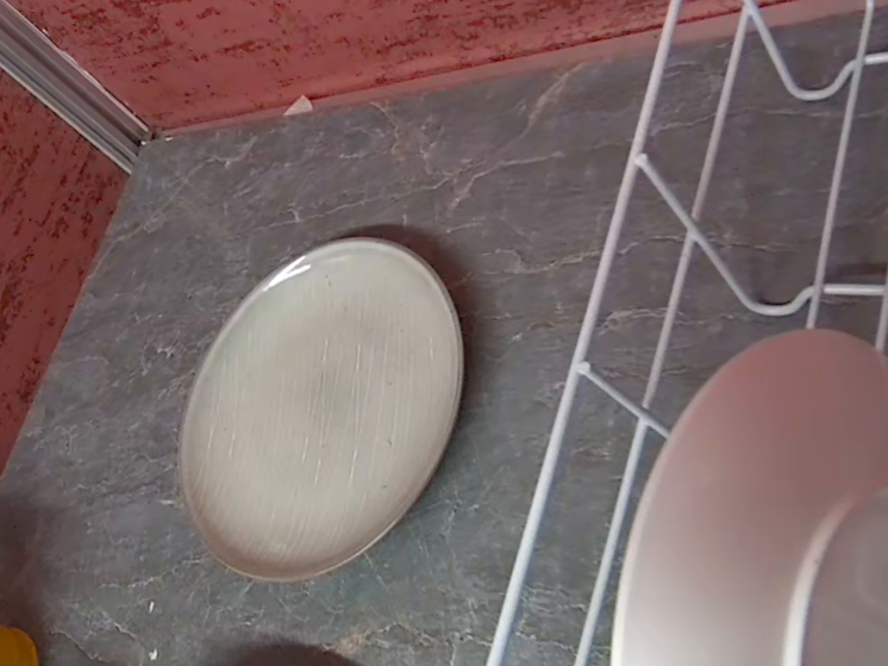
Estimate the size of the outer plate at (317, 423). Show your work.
Physical size ≈ 20.3 cm
Opposite edges: (240, 572), (402, 248)
Apparent size = √((402 - 240)² + (572 - 248)²) = 362 px
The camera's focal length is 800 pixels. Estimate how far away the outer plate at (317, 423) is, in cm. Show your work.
Distance = focal length · physical size / apparent size = 800 · 20.3 / 362 = 44.9 cm
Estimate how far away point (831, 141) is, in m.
0.385
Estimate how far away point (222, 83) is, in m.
0.705
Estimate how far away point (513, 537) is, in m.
0.394
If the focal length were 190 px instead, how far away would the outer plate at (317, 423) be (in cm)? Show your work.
Distance = focal length · physical size / apparent size = 190 · 20.3 / 362 = 10.7 cm
